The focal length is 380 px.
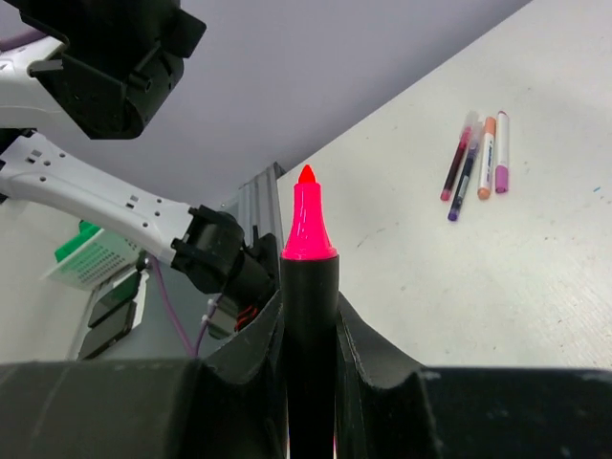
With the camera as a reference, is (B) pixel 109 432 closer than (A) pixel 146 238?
Yes

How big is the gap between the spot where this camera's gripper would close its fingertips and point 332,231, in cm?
38.3

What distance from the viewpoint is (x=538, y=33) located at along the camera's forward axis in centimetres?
50.7

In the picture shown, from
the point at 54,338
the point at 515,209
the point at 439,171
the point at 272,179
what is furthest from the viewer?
the point at 54,338

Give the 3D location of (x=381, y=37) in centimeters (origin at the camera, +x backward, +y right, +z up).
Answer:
(-60.1, 10.9, 31.8)

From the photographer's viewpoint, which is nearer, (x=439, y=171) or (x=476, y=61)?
(x=439, y=171)

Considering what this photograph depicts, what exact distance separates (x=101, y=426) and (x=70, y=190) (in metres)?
0.435

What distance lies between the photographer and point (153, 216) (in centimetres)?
41.8

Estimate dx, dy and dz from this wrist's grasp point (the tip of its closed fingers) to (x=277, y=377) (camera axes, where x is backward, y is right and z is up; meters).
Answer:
(0.068, -0.006, -0.013)

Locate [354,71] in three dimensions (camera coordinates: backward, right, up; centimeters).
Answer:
(-63.2, 6.9, 27.7)

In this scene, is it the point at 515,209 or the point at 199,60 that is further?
the point at 199,60

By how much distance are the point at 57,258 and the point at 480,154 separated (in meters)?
0.897

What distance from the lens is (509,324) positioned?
32.0 cm

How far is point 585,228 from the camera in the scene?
0.327 meters

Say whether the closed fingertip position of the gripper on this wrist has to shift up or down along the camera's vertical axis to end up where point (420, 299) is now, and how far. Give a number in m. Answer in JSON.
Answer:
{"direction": "down", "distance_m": 0.048}

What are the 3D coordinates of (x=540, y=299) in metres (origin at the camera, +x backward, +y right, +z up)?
(-0.316, 0.193, -0.055)

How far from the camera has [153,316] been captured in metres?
0.681

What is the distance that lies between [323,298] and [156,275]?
738 millimetres

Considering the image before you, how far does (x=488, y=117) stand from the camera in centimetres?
46.1

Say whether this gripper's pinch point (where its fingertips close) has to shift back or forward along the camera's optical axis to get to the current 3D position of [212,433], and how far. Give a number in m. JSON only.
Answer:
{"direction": "back", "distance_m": 0.107}

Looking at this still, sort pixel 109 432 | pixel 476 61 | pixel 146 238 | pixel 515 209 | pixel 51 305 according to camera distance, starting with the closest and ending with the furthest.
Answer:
pixel 109 432 → pixel 515 209 → pixel 146 238 → pixel 476 61 → pixel 51 305

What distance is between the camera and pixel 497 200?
398mm

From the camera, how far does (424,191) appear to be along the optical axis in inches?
18.43

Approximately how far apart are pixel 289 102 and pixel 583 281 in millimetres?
514

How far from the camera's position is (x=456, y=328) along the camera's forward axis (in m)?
0.346

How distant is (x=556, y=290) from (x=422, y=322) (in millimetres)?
119

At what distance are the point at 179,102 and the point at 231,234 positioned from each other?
30.9cm
